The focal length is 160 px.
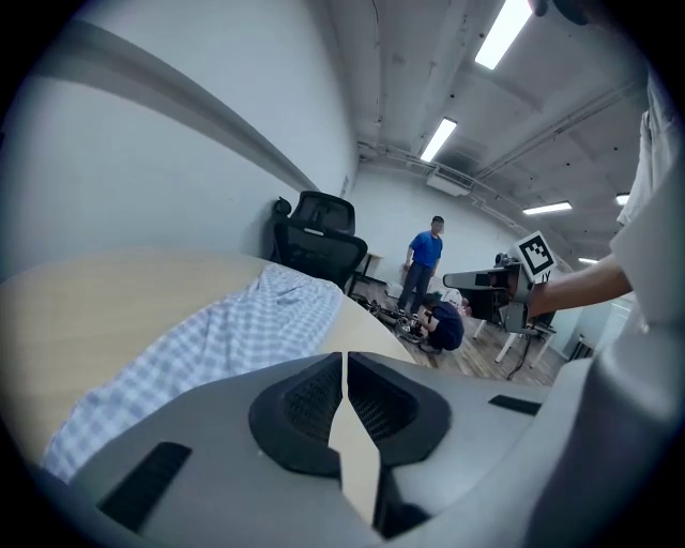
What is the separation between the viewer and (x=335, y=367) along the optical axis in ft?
0.31

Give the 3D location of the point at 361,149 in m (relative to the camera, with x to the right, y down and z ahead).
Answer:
(0.436, -3.013, 3.360)

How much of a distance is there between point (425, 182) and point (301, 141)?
371.1 cm

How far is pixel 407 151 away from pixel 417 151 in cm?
23.6

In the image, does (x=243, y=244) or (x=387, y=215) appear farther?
(x=387, y=215)

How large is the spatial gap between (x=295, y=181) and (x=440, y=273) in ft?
13.13

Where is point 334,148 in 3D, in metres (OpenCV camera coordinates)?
(-0.134, -1.914, 2.117)

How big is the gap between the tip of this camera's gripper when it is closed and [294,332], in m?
0.20

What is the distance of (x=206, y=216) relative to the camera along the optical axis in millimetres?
863

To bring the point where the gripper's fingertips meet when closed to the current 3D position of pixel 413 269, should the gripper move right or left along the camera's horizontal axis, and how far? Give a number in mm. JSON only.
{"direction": "right", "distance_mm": 1190}

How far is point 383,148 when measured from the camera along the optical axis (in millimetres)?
3060

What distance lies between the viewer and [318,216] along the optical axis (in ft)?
2.36

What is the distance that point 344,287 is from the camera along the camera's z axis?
96.2cm

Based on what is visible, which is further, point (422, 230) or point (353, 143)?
point (422, 230)

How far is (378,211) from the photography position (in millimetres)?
4009

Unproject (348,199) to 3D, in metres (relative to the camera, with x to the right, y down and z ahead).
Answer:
(0.136, -1.939, 4.041)

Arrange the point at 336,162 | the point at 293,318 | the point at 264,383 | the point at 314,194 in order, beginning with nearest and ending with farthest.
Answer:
the point at 264,383 < the point at 293,318 < the point at 314,194 < the point at 336,162

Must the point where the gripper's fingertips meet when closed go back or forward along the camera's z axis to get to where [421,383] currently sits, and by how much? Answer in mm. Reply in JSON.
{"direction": "back", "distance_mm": 52}

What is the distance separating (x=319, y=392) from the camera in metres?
0.07

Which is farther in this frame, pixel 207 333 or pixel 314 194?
pixel 314 194

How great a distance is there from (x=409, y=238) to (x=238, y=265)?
4.12 metres

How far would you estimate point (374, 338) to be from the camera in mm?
351

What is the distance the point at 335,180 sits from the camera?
2676mm

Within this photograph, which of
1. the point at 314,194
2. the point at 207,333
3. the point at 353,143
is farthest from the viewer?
the point at 353,143

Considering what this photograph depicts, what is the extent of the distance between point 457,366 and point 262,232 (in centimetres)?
262.9

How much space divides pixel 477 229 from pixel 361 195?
3.39 metres

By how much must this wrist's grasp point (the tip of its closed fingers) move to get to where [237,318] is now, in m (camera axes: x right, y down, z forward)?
(-0.193, 0.026, 0.138)
